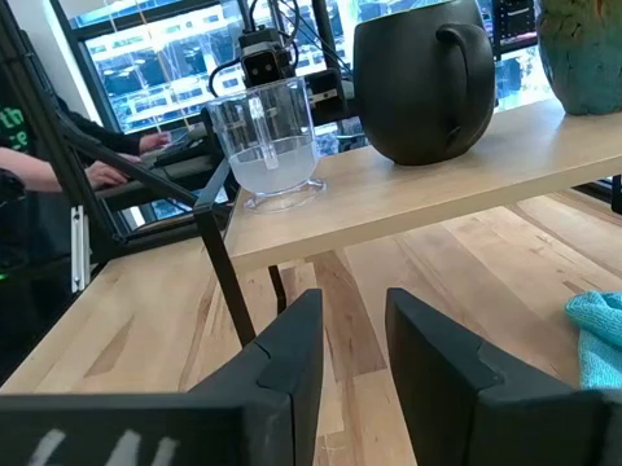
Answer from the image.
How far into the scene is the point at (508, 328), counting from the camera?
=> 348 mm
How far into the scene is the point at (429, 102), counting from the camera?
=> 277 mm
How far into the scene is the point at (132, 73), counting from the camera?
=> 3464 mm
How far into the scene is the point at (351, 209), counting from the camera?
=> 271 mm
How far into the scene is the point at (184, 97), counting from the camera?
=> 3534 mm
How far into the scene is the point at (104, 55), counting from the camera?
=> 3413 mm
